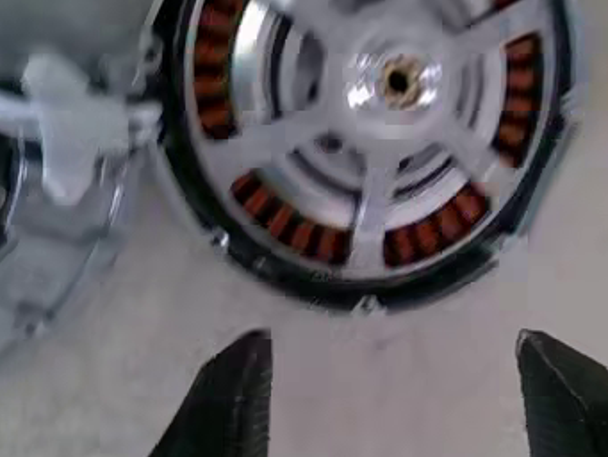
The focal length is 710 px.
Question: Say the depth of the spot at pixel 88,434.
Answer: approx. 14.8 cm

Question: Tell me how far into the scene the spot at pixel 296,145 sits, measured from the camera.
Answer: approx. 12.4 cm

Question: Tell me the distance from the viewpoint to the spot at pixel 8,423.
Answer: approx. 14.2 cm

